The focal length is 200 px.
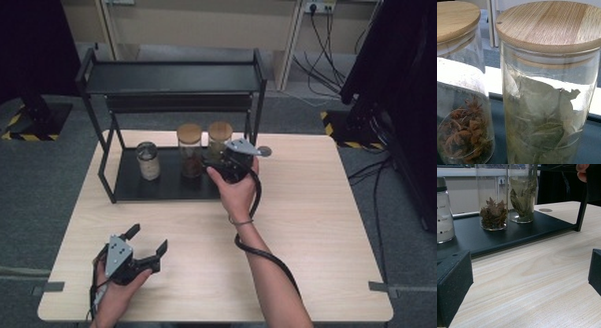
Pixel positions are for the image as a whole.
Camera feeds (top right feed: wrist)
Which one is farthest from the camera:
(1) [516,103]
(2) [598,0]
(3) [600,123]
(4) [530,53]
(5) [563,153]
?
(2) [598,0]

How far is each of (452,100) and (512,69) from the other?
5.9cm

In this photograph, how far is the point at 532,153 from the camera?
0.536ft

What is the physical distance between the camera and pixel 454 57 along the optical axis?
0.133 m

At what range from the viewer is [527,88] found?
4.87 inches

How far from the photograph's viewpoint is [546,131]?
0.473ft

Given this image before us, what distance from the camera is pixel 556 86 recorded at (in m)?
0.120

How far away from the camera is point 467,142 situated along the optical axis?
0.608 feet

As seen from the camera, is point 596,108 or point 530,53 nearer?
point 530,53

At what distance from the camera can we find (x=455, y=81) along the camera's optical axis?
0.144 meters

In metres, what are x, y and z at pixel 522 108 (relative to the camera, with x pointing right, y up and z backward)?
(0.002, -0.018, -0.136)

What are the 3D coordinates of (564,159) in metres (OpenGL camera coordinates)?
(0.037, -0.064, -0.174)

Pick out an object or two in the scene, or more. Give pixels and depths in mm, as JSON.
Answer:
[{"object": "star-anise jar", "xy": [448, 87], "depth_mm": 143}, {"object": "bay-leaf jar", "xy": [555, 100], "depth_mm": 126}]

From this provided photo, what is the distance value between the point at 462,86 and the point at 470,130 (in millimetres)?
51

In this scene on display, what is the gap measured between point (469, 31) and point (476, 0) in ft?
5.191

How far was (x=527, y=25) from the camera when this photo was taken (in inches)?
4.58

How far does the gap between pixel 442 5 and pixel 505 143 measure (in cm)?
16.6

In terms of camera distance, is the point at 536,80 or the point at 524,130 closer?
the point at 536,80
